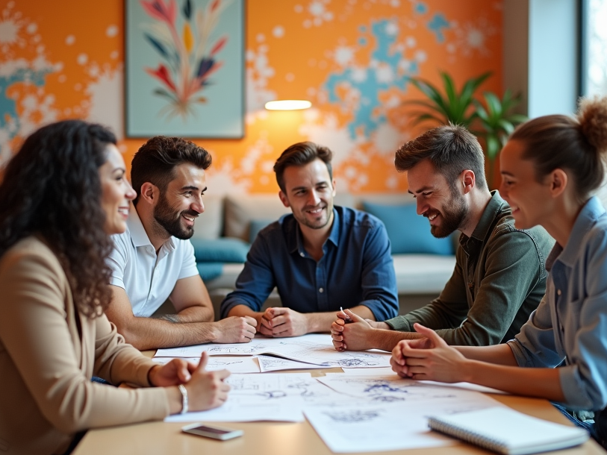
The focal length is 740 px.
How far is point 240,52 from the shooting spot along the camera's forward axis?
5.56 meters

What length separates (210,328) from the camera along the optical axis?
2.10m

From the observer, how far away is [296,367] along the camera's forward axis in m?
1.77

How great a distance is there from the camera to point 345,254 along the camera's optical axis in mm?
2660

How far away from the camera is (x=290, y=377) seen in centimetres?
167

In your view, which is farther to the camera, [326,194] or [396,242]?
[396,242]

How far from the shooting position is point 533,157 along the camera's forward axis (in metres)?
1.52

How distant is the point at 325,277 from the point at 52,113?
3707 millimetres

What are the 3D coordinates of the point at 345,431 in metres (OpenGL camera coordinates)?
(0.07, -0.35, -1.27)

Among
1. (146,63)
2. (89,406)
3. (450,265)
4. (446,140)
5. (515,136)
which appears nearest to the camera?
(89,406)

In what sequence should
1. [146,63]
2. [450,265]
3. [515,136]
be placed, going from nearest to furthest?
1. [515,136]
2. [450,265]
3. [146,63]

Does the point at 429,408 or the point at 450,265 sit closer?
the point at 429,408

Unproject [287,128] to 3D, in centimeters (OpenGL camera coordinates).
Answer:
(-12, 75, -562)

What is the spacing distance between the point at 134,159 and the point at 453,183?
42.0 inches

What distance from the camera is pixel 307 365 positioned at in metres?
1.79

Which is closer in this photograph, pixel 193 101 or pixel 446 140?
pixel 446 140

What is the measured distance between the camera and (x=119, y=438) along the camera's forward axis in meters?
1.25

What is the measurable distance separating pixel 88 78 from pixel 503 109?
3.07 metres

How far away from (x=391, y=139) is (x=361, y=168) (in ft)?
1.05

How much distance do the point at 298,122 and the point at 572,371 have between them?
4.40 m

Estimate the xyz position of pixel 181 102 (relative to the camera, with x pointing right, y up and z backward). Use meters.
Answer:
(-0.92, 0.94, -5.59)

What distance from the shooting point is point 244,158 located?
5.65 m

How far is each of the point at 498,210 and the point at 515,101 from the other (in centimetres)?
346
